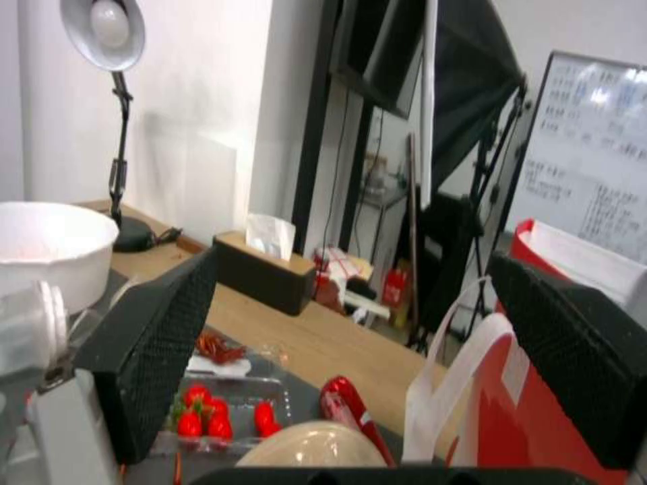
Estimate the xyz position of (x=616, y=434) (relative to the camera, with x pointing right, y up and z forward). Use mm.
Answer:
(66, -32, 73)

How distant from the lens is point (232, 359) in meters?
0.538

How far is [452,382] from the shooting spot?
8.32 inches

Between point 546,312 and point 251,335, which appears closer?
point 546,312

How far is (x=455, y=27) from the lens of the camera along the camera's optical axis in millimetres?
1083

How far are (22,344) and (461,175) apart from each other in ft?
8.176

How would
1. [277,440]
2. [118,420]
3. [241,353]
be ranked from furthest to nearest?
[241,353], [277,440], [118,420]

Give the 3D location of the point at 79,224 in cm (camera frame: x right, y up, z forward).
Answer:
(-48.7, 2.8, 64.9)

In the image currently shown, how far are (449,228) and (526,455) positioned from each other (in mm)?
2365

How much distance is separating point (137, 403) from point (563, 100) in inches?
98.58

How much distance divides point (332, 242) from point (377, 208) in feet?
1.494

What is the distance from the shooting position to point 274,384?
50.7 cm

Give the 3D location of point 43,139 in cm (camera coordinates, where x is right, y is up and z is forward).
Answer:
(-93.0, 26.2, 108.1)

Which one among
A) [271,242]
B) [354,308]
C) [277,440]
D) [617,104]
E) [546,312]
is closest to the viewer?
[546,312]

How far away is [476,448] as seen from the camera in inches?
9.58

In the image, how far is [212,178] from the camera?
2.694 ft

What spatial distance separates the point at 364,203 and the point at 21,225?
4.595 ft

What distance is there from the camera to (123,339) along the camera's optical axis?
0.074m

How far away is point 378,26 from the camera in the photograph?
862 millimetres

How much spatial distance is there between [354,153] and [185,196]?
716 millimetres

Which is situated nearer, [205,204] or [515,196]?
[205,204]

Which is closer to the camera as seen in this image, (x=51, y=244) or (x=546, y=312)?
(x=546, y=312)

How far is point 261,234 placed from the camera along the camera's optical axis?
0.770 m
